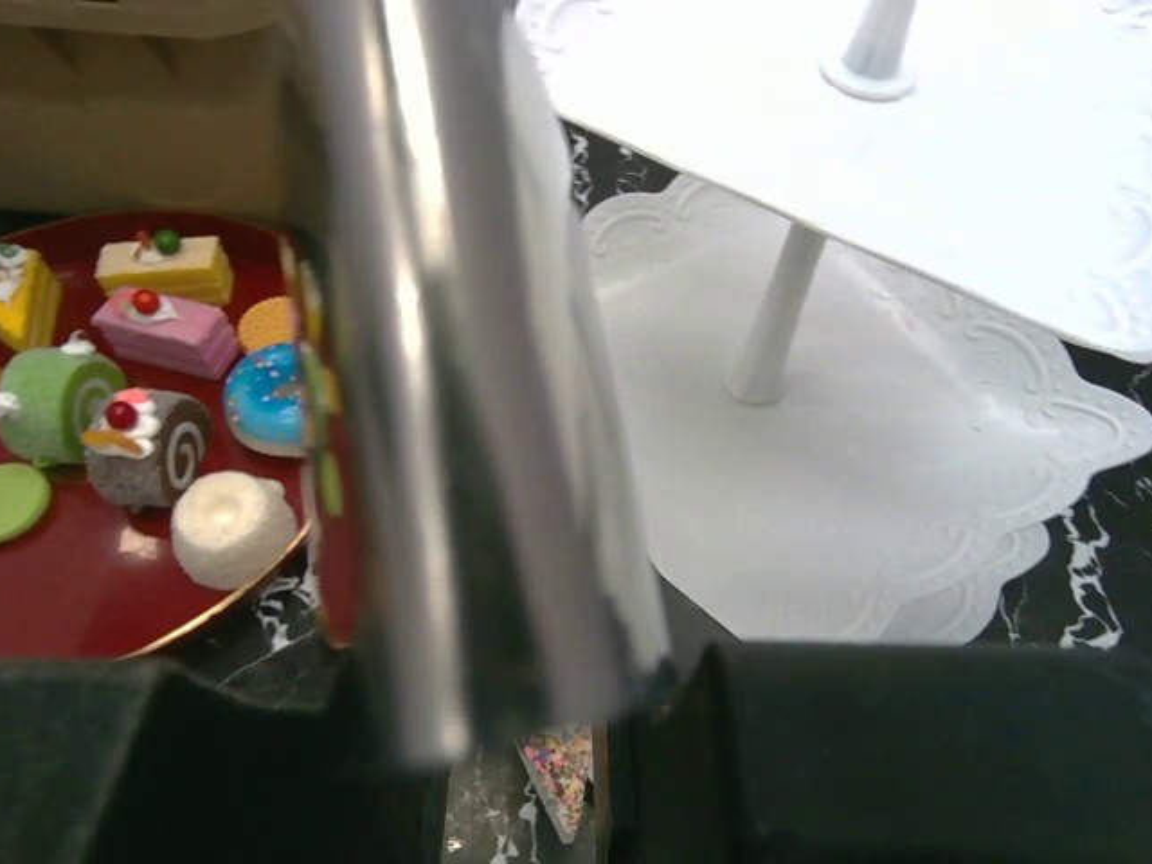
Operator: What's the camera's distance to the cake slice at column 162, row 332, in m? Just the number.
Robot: 0.413
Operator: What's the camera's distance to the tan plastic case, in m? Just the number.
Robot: 0.426
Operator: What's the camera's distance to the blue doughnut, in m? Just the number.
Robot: 0.391
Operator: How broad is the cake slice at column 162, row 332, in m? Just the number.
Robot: 0.039
